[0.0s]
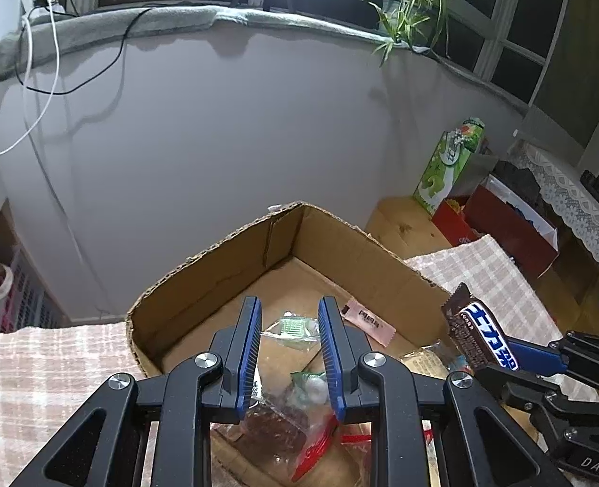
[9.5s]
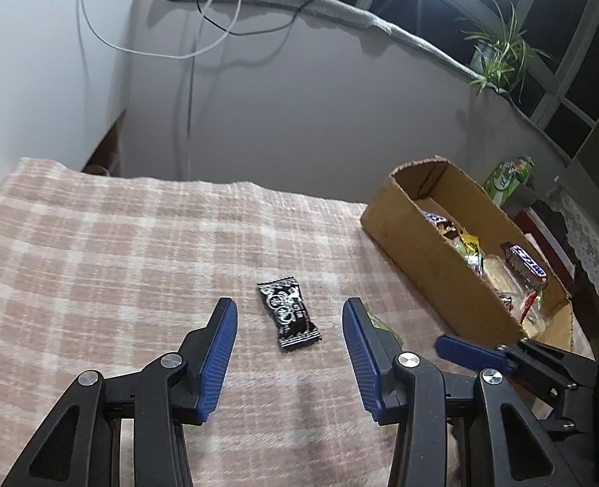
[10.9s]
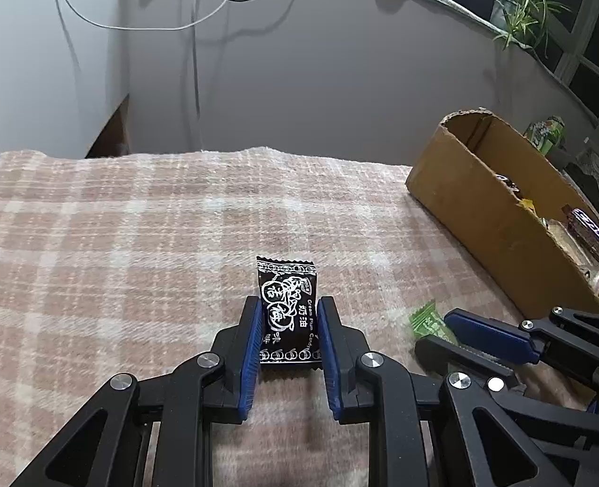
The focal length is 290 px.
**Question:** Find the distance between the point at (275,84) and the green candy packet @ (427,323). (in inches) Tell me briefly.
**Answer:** I'd say 21.2 inches.

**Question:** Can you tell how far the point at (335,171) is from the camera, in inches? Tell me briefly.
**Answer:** Approximately 8.3 inches.

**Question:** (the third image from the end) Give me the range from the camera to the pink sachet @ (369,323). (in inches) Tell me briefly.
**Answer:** Maybe 8.9 inches.

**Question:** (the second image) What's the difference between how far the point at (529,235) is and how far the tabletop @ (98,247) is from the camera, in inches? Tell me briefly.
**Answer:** Depth difference is 10.9 inches.

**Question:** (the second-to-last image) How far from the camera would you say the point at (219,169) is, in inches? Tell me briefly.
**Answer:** The depth is 26.9 inches.

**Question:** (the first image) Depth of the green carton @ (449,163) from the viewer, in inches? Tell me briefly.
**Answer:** The depth is 28.6 inches.

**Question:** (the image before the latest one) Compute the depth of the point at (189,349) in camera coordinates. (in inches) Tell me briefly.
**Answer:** That's 3.3 inches.

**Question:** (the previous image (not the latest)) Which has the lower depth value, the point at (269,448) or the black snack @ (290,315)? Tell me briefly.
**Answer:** Pretty sure it's the point at (269,448).

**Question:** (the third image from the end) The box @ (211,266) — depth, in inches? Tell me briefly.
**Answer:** Its depth is about 7.0 inches.

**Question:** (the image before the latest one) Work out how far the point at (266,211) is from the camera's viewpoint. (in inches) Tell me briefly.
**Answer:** It's roughly 9.6 inches from the lens.

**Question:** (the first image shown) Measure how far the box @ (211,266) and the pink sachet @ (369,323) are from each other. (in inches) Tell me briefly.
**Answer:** approx 5.2 inches

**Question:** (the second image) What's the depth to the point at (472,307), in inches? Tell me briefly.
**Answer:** It's 7.9 inches away.

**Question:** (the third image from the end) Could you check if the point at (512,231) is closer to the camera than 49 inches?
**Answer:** yes

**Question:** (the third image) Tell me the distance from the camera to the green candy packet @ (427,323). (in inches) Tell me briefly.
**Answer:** I'd estimate 5.5 inches.

